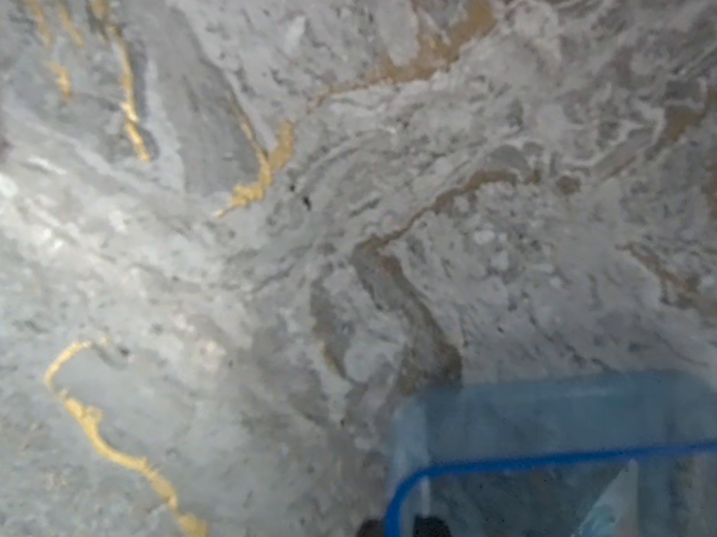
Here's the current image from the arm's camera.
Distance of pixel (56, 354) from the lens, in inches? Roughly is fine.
4 inches

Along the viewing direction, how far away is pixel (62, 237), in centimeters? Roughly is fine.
10 centimeters

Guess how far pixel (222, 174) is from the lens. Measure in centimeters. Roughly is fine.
10 centimeters

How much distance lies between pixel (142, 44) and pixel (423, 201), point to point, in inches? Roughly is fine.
2 inches

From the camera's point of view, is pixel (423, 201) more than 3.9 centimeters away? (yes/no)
yes

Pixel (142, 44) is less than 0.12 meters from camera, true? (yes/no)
yes

